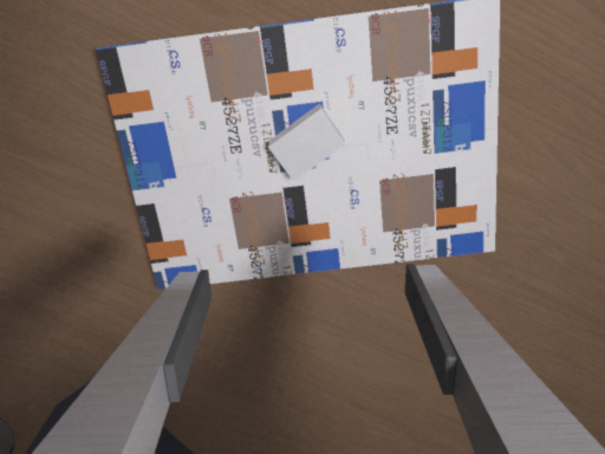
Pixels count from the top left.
How far off is the book at (357, 199) from the spot at (275, 102)? Report lengths in m. A rough figure will do. Tell me briefly.
=> The real-world distance between the spot at (275, 102) and the book at (357, 199) is approximately 0.08 meters.
How far off is the block at (306, 142) from the spot at (49, 95)? Report lengths in m. A rough figure will do. Tell me briefly.
=> The real-world distance between the spot at (49, 95) and the block at (306, 142) is approximately 0.18 meters.
How far off is the spot at (552, 251) from the spot at (525, 133)? Report lengths in m. A rough figure will do. Tell me briefly.
=> The real-world distance between the spot at (525, 133) and the spot at (552, 251) is approximately 0.10 meters.
How far off is the spot at (108, 54) from the spot at (466, 221)? Report lengths in m. A rough figure will do. Tell me briefly.
=> The real-world distance between the spot at (466, 221) and the spot at (108, 54) is approximately 0.26 meters.
